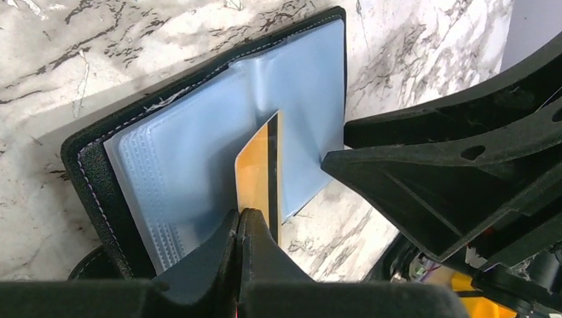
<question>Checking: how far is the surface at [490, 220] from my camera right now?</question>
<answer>About 163 millimetres.</answer>
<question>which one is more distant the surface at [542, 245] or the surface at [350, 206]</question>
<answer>The surface at [350, 206].</answer>
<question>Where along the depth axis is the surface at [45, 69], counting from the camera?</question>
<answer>About 101 millimetres.</answer>
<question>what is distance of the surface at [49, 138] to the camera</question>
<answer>About 106 millimetres.</answer>
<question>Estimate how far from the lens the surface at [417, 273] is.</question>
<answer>About 449 millimetres.</answer>
